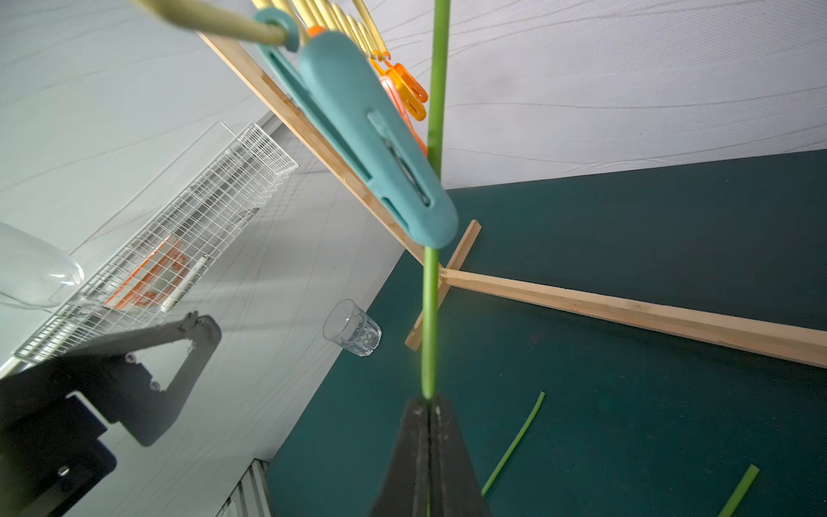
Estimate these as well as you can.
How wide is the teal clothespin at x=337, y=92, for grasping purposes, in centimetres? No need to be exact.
About 2 cm.

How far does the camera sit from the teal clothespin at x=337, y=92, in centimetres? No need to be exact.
Roughly 6 cm from the viewpoint.

